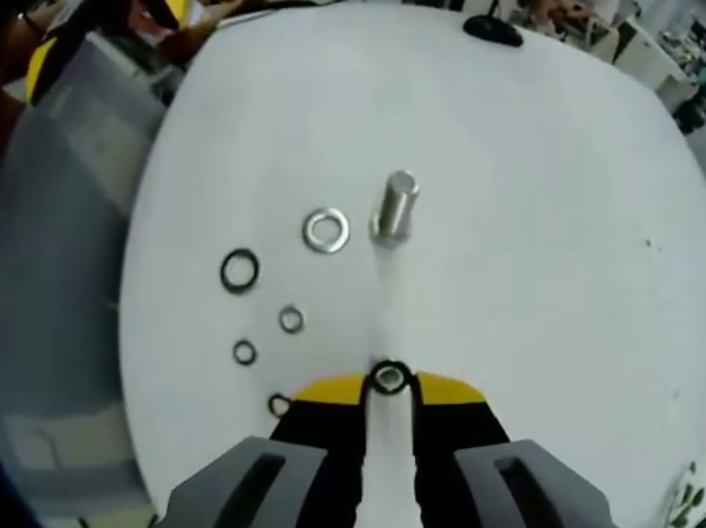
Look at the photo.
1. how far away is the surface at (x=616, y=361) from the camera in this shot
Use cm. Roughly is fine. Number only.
18
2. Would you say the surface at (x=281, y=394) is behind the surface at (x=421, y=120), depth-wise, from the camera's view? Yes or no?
No
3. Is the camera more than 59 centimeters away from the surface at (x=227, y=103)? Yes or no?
No
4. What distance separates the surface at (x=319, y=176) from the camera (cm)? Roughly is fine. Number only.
23
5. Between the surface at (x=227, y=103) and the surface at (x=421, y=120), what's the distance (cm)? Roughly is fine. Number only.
21
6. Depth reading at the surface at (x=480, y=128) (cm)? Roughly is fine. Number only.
25
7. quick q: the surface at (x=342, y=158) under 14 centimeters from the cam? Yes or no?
No
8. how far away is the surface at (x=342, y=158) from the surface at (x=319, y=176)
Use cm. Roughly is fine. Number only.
3
